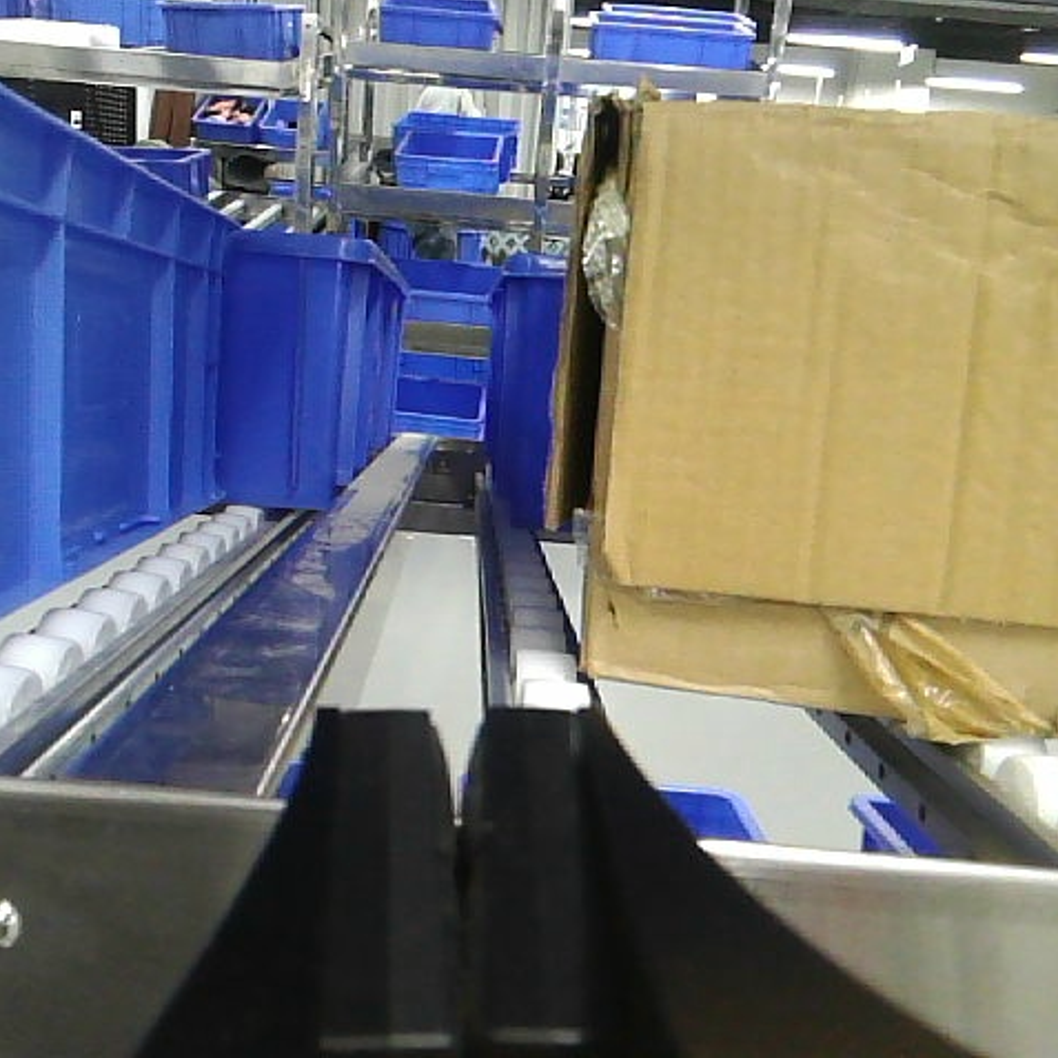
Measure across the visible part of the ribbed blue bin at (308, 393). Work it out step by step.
Physical size ≈ 16.4 cm
Edge pixels: (303, 506), (316, 235)
Apparent size = sqrt((316 - 303)^2 + (506 - 235)^2) = 271 px
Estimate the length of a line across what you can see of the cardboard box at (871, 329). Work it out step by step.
Physical size ≈ 18.5 cm
Edge pixels: (852, 709), (883, 113)
Apparent size = sqrt((883 - 852)^2 + (709 - 113)^2) = 597 px
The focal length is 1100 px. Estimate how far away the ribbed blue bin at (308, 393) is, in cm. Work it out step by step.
Distance = focal length * physical size / apparent size = 1100 * 16.4 / 271 = 66.6 cm
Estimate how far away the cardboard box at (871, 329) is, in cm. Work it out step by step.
Distance = focal length * physical size / apparent size = 1100 * 18.5 / 597 = 34.1 cm
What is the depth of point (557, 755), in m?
0.10
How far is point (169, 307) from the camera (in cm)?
54.6
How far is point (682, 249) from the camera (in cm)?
34.1
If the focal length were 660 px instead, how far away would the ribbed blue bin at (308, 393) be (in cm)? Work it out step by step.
Distance = focal length * physical size / apparent size = 660 * 16.4 / 271 = 39.9 cm
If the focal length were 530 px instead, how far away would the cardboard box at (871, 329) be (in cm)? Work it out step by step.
Distance = focal length * physical size / apparent size = 530 * 18.5 / 597 = 16.4 cm
